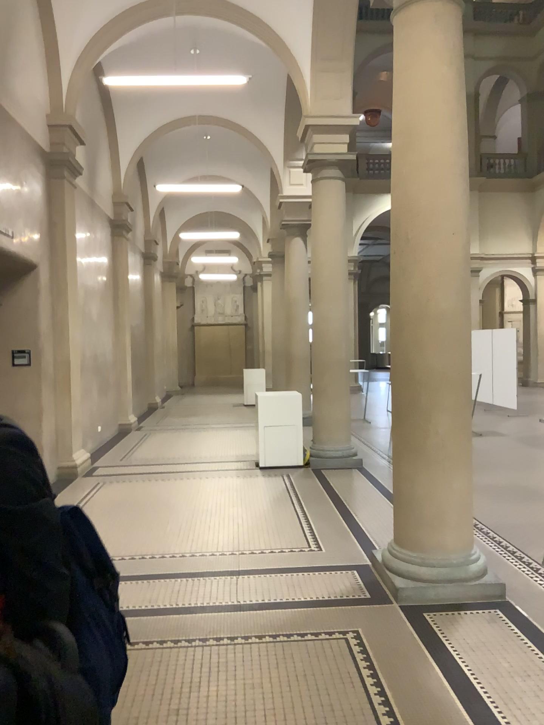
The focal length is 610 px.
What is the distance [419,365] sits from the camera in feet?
13.3

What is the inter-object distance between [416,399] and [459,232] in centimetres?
114

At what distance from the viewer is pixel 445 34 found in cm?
396

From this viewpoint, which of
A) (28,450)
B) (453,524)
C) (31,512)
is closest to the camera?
(31,512)

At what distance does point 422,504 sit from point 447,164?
2265 mm

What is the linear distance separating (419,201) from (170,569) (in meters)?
3.15

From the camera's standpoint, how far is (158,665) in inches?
124

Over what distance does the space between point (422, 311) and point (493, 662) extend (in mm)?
2094

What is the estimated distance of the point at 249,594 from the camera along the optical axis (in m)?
4.00

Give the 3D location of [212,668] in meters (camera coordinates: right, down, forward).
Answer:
(-0.30, 1.61, 3.12)

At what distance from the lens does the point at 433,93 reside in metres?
3.97

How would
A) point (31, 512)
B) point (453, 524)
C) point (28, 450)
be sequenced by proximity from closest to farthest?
1. point (31, 512)
2. point (28, 450)
3. point (453, 524)

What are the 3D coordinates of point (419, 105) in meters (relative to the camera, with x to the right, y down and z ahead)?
(0.97, -1.64, 3.97)

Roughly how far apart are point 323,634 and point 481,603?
1086 millimetres

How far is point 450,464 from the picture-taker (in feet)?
13.2

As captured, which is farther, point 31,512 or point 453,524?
point 453,524

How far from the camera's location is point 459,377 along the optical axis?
13.1ft

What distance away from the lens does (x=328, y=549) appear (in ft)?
15.6

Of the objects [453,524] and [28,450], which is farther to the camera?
[453,524]

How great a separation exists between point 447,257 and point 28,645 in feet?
11.8

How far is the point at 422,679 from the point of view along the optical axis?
297cm

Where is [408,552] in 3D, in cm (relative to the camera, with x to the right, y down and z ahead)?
(93, 133, 409)
